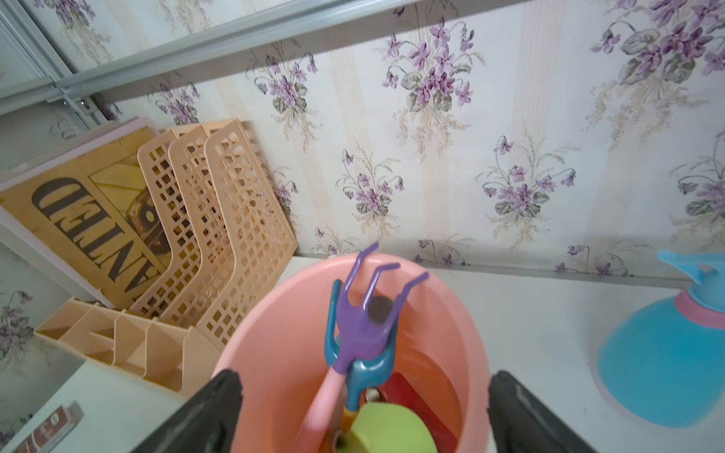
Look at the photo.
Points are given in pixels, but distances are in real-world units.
[INFO] range point (317, 155) to point (463, 58): 25.6cm
[INFO] closer to camera (point (463, 58) vs point (417, 328)): point (417, 328)
[INFO] estimated depth of point (343, 452): 23.7cm
[INFO] point (135, 307) z-depth: 45.5cm
